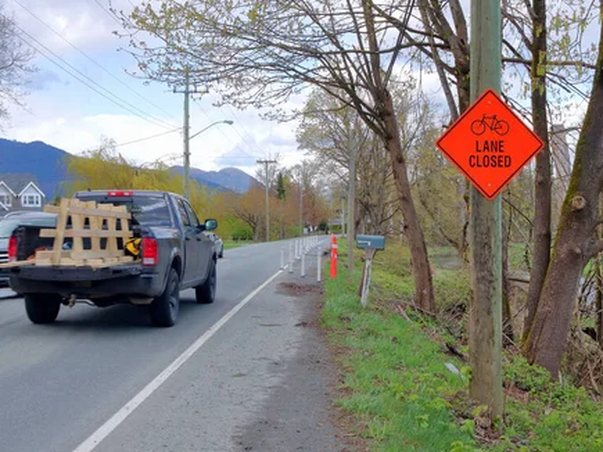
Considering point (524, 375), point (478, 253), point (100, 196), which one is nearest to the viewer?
point (478, 253)

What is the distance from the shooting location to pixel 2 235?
49.7 ft

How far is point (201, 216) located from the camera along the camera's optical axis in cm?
5625

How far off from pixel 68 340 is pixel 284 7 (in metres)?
6.35

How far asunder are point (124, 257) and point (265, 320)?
2897 millimetres

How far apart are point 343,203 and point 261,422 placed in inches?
1776

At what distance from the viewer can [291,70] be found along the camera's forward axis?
12.9 meters

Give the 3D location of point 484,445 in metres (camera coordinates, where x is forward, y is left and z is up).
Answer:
(6.05, -1.57, -1.88)

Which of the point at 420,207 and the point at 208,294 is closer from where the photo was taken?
the point at 208,294

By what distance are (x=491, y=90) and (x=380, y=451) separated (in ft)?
11.0

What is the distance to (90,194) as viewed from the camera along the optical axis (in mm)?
11721

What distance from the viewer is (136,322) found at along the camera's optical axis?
11.3m

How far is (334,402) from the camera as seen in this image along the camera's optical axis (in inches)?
270

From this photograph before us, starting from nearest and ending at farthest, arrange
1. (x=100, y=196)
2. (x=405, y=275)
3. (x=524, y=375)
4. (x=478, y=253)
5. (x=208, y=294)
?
1. (x=478, y=253)
2. (x=524, y=375)
3. (x=100, y=196)
4. (x=208, y=294)
5. (x=405, y=275)

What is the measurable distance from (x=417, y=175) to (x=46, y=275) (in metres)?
30.5

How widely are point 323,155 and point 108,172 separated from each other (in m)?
18.0

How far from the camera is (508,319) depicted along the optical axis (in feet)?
44.1

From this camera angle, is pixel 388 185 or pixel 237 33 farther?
pixel 388 185

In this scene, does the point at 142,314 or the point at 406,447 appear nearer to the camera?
the point at 406,447

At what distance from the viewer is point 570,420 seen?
8.00 m

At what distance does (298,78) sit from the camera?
43.6 feet

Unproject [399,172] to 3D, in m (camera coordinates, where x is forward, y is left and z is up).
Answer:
(15.39, -2.13, 1.16)

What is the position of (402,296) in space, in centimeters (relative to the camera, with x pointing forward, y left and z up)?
(1936, -277, -192)
